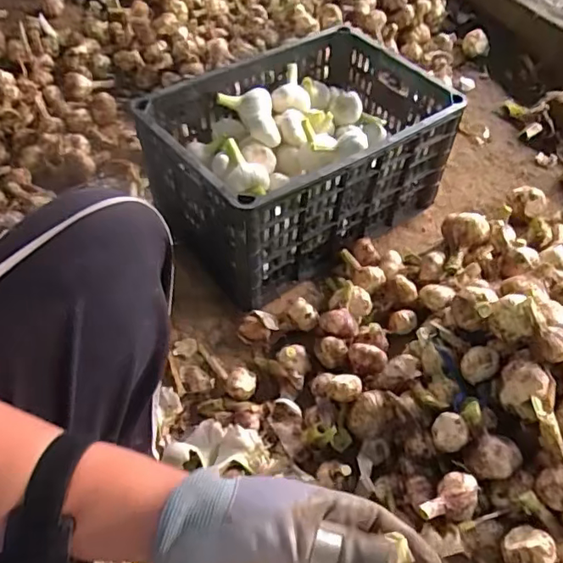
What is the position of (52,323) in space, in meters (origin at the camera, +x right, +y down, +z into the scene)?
(-0.164, 0.030, 0.391)

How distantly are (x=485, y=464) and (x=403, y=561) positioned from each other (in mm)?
357

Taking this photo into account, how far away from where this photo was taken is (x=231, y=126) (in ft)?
3.007

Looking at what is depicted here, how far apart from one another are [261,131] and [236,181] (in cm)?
11.4

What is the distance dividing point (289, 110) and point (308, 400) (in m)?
0.458

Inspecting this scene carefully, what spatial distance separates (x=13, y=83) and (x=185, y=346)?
29.64 inches

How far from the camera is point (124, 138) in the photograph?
3.546 feet

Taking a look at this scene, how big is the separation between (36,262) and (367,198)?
1.917ft

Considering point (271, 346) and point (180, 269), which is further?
point (180, 269)

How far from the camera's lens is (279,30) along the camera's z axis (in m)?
1.302

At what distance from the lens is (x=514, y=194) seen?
983 millimetres

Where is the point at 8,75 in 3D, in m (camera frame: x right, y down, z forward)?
(-0.591, -0.446, 1.175)

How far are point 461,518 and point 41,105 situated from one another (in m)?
1.077

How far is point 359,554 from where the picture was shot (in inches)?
10.86

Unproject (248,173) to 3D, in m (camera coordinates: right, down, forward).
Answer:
(-0.048, -0.160, 0.802)

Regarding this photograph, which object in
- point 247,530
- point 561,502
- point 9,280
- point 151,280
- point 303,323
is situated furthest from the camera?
point 303,323

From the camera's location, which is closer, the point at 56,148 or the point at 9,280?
the point at 9,280

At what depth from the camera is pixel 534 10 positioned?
129.0 centimetres

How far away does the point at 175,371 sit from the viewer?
2.635 ft

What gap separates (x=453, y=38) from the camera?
51.90 inches

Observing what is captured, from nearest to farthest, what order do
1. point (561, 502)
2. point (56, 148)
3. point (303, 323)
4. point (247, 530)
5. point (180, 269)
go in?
point (247, 530), point (561, 502), point (303, 323), point (180, 269), point (56, 148)

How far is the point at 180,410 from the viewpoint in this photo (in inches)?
30.09

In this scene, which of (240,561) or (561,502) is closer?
(240,561)
